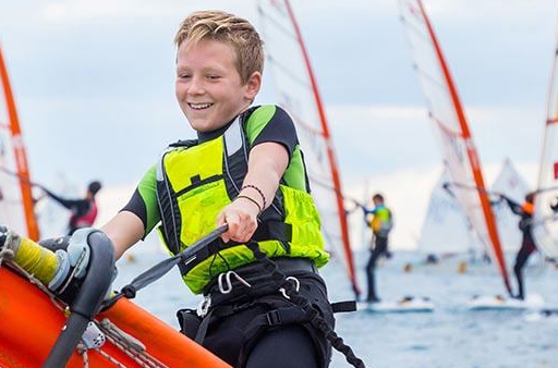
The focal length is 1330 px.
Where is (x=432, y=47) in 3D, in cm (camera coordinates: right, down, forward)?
(243, -217, 2118)

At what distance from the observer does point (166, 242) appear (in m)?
2.94

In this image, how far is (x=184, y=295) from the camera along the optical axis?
21.9 meters

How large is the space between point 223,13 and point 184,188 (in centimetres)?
40

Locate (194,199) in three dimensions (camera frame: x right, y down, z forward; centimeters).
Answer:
(-18, 3, 279)

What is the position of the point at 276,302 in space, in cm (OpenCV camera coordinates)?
(-1, 24, 268)

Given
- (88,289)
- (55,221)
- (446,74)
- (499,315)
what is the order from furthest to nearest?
(55,221) > (446,74) > (499,315) > (88,289)

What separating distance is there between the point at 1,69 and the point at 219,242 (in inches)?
357

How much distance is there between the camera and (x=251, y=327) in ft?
8.82

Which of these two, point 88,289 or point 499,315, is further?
point 499,315

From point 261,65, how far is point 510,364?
8.06 meters

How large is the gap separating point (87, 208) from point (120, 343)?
11.2 meters

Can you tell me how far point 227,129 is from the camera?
9.26 ft

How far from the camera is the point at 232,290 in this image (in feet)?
9.00

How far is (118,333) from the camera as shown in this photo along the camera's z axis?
2287 millimetres

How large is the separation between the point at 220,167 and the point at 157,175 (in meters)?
0.18

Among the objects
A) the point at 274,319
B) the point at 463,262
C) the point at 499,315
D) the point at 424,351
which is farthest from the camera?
the point at 463,262

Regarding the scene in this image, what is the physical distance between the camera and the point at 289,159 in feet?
9.05

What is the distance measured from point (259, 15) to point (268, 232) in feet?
63.8

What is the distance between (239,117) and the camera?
283 cm

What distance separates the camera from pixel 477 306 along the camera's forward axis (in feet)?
60.8

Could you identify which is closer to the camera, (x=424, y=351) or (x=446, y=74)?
(x=424, y=351)
